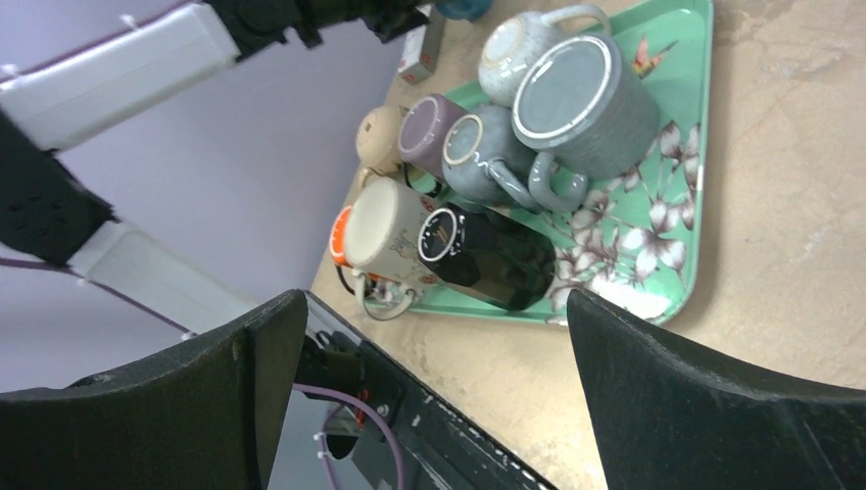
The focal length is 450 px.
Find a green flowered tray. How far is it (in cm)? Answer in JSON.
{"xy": [626, 240], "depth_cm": 36.6}
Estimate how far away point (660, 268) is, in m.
0.338
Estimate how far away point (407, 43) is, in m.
0.722
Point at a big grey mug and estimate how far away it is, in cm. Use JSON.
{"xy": [584, 119], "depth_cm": 32.8}
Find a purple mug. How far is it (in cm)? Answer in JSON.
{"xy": [431, 116], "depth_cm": 48.6}
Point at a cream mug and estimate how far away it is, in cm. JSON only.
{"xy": [392, 208], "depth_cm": 44.2}
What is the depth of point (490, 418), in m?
0.420
